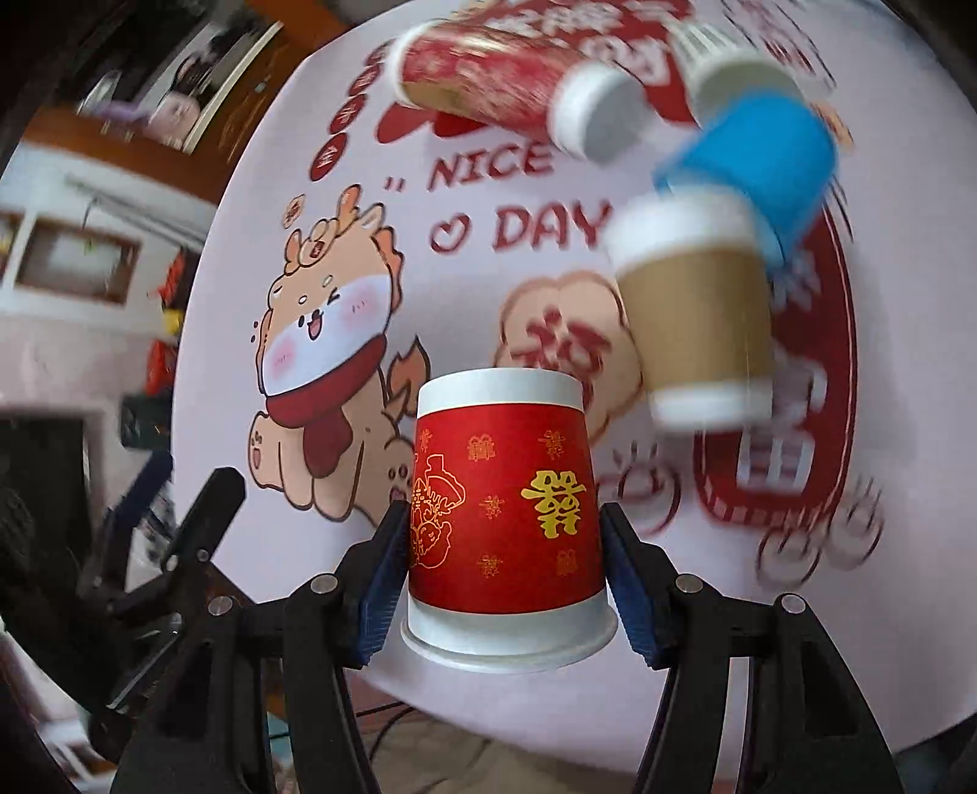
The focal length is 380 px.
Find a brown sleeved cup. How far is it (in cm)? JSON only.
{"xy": [697, 306], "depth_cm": 11.4}
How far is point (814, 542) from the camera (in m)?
0.14
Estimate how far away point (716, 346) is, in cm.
11.4
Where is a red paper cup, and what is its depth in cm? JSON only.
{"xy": [504, 513], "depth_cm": 8.7}
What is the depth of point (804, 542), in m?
0.14
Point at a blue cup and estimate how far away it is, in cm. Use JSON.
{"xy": [758, 159], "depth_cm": 10.1}
